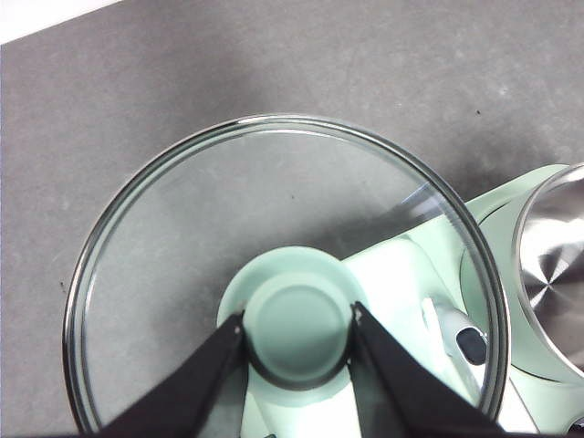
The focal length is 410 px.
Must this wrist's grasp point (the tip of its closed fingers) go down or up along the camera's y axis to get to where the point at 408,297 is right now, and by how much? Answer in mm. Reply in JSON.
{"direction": "down", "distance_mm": 29}

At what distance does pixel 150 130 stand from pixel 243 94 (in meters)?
0.104

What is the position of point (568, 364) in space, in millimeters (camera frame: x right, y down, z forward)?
(166, 90, 257)

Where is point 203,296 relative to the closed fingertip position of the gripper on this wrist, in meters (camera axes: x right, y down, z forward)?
(-0.092, 0.043, 0.271)

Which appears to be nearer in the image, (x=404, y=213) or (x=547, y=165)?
(x=404, y=213)

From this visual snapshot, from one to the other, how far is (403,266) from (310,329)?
0.226m

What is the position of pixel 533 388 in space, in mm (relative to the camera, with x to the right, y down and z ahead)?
(186, 134, 330)

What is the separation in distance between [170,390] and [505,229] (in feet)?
0.892

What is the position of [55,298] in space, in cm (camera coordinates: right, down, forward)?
(-22.7, 7.4, 38.8)

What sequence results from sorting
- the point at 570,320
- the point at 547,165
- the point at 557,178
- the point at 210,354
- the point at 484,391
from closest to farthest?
the point at 210,354 < the point at 484,391 < the point at 557,178 < the point at 570,320 < the point at 547,165

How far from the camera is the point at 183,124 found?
434 mm

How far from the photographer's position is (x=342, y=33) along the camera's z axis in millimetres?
466

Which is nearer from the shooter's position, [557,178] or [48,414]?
[557,178]

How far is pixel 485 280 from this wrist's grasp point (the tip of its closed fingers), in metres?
0.075

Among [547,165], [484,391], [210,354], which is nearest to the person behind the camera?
[210,354]

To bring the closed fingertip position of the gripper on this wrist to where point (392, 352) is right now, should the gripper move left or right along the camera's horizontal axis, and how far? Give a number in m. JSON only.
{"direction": "right", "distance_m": 0.019}

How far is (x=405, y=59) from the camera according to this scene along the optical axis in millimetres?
461

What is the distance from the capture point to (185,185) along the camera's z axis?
1.329 ft

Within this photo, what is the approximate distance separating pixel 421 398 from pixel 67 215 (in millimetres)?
416

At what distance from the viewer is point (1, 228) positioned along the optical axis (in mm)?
401

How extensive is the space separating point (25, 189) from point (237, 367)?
407mm

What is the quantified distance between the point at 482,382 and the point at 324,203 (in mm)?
280

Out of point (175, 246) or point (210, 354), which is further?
point (175, 246)

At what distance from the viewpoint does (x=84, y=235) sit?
0.403 metres

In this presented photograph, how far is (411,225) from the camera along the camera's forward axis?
1.312 ft

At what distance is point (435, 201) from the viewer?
0.530 ft

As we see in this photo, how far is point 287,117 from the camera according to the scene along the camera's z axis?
0.524 feet
